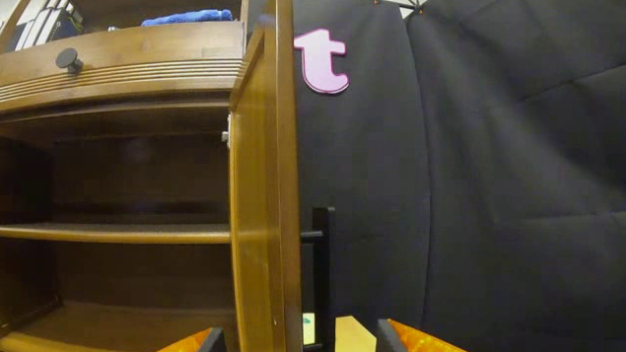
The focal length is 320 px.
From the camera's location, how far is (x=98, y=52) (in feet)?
1.345

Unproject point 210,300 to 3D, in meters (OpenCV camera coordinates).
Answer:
(-0.244, 0.338, 0.675)

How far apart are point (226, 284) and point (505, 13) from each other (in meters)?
1.242

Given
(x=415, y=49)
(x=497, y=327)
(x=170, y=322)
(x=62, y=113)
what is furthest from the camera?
(x=415, y=49)

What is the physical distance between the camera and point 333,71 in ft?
3.780

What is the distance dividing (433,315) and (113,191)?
1.123 metres

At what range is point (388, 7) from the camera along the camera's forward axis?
1276 millimetres

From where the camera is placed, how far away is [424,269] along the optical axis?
1.069 meters

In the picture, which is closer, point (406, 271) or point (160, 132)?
point (160, 132)

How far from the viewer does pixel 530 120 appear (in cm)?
72.8

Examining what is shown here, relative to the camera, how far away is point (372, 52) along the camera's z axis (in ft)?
3.939

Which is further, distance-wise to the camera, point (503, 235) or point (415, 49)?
point (415, 49)

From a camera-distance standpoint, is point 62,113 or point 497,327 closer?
point 62,113

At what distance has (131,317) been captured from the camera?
0.591 m

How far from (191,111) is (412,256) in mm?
934

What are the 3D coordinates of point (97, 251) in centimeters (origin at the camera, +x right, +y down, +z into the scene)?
(-53.8, 20.9, 63.3)

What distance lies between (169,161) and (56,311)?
55.5 centimetres

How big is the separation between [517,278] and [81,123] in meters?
1.128

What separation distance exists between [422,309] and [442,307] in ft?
0.341

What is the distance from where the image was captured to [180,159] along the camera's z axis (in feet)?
2.313

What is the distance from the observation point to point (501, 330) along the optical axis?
2.317 ft

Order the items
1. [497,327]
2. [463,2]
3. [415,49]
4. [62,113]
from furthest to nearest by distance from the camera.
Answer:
[415,49] > [463,2] > [497,327] > [62,113]

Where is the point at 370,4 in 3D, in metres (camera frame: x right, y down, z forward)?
(0.281, -0.916, 1.266)
